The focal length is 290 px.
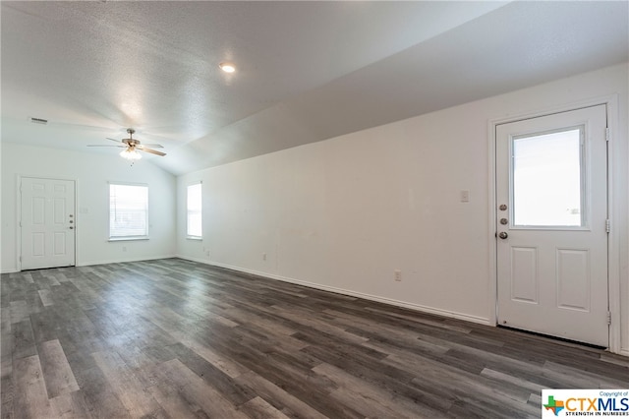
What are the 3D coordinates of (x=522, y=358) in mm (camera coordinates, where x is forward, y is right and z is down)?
(2348, 1679, 1202)

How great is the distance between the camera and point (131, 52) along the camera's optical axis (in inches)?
107

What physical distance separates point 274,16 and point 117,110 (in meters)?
3.21

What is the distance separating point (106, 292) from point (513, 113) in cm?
592

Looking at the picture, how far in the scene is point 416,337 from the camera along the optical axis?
2748mm

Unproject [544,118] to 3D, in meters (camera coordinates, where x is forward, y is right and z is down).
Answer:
(2.79, 2.21, -0.87)

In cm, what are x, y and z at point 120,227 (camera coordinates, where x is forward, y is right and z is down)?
(759, -507, 47)

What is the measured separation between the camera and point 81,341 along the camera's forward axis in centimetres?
272

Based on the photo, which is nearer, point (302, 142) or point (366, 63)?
point (366, 63)

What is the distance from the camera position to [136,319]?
332 centimetres

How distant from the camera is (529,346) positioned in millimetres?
2562

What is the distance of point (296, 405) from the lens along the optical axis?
1.78 metres

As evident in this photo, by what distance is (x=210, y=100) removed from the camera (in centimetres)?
388

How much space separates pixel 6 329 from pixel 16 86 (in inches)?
107

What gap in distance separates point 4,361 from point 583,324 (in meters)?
4.92

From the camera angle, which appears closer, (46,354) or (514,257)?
(46,354)

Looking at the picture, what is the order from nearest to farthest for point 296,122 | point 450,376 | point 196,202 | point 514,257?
point 450,376 → point 514,257 → point 296,122 → point 196,202

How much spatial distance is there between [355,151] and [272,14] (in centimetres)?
233

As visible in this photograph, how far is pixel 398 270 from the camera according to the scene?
376 centimetres

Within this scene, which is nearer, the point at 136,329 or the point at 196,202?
the point at 136,329

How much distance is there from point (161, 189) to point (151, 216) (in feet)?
2.70

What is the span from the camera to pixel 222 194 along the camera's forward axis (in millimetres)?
6824

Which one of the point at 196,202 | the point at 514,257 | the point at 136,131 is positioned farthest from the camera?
the point at 196,202
